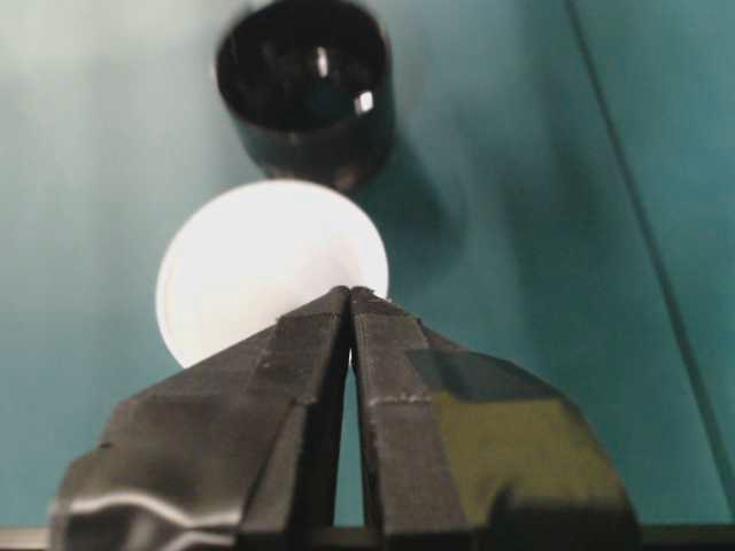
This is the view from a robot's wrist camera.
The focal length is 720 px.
Give me the depth of the holder near [304, 93]. In cm, please. Roughly is fine. Answer: about 33 centimetres
Determine whether the surface at [697, 258] is positioned at a distance of less than 20 centimetres from the camera. True or false? Answer: false
Tell me the distance from the viewpoint to the cup near [265, 282]. In cm, please. Roughly is fine. Answer: about 29 centimetres
